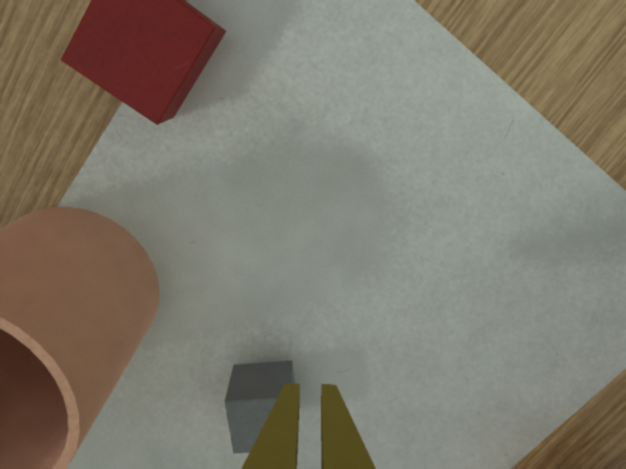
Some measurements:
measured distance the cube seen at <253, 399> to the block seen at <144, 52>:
129 mm
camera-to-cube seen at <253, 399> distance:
192 mm
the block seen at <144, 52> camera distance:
152 mm
